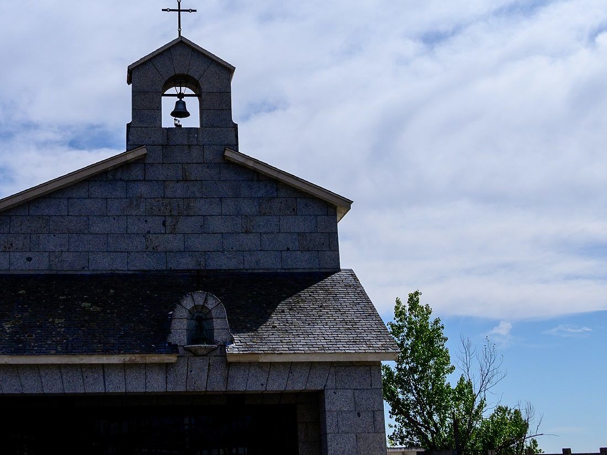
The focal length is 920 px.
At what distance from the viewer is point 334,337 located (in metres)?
19.2

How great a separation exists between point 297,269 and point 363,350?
12.2ft

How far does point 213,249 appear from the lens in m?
21.6

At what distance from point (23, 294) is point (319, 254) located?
7.01m

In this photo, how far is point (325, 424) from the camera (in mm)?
18799

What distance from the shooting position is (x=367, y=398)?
19.0m

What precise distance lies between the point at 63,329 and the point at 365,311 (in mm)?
6506

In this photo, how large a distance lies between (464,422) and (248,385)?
2434 centimetres

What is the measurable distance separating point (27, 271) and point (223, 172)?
204 inches

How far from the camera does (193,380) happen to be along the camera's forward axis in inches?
729

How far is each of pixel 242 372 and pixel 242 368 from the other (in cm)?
9

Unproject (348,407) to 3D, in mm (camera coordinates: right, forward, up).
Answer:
(867, 18903, -3635)

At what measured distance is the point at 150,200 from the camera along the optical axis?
21553mm

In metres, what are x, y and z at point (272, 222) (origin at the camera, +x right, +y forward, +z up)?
(-0.80, 22.06, 0.11)

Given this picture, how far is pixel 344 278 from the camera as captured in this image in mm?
21785

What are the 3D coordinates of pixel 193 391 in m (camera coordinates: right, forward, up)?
(-2.27, 18.66, -3.34)

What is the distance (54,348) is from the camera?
59.1ft

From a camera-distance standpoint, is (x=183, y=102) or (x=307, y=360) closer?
(x=307, y=360)

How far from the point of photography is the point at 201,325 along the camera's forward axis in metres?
18.6
